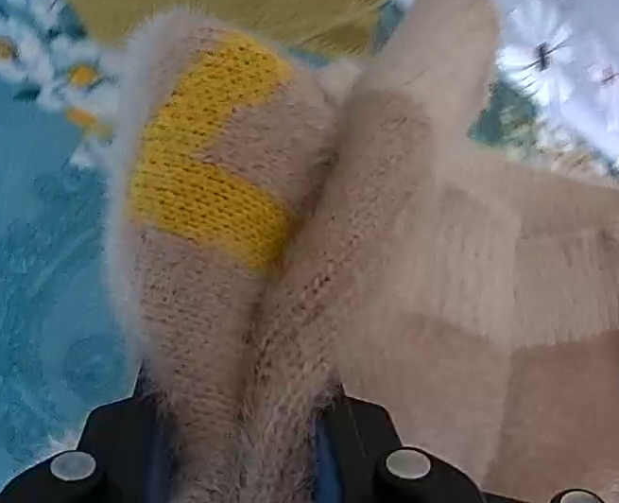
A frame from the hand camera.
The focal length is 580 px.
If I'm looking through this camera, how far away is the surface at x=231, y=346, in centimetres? 10.5 centimetres
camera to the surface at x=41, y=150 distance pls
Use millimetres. 335 millimetres
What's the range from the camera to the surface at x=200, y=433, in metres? 0.100 metres
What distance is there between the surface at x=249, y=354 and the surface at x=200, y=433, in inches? 0.7 inches
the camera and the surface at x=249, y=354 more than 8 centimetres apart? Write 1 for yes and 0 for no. 1
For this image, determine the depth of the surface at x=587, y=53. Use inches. 32.9 inches
